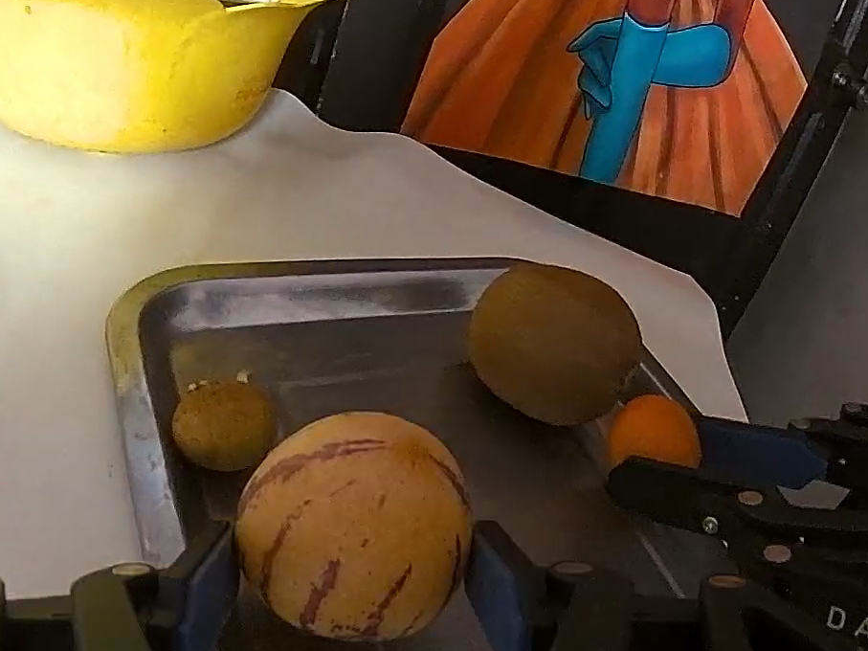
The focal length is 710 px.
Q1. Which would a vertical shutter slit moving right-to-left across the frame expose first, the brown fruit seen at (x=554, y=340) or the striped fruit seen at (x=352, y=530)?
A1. The brown fruit

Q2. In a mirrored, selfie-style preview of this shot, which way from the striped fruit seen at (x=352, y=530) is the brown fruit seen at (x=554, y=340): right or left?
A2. Left

